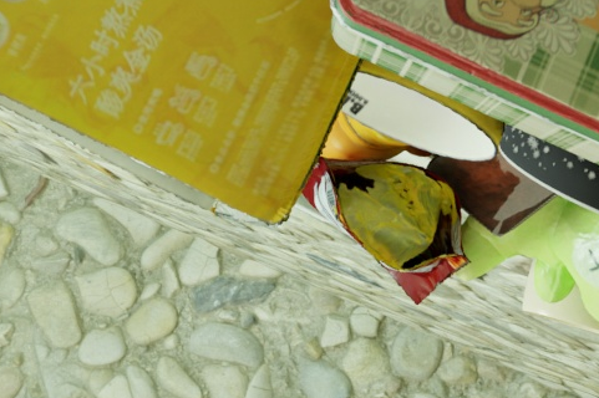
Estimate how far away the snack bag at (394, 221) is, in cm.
80.2
